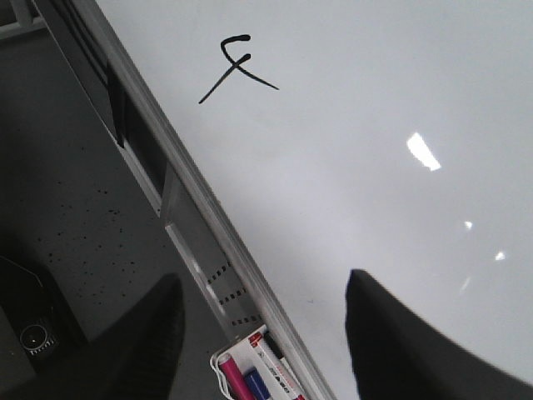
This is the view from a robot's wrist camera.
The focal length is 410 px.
Q: What move in the plane perpendicular to the gripper's axis makes the tool tip face the marker seen at (291, 387) head-on? In cm, please. Number only. Use signs: + is right and down.
A: 2.6, 27.8
Q: how much further forward from fingertips to the marker seen at (291, 387)
In cm, please. Number only.
A: 23.7
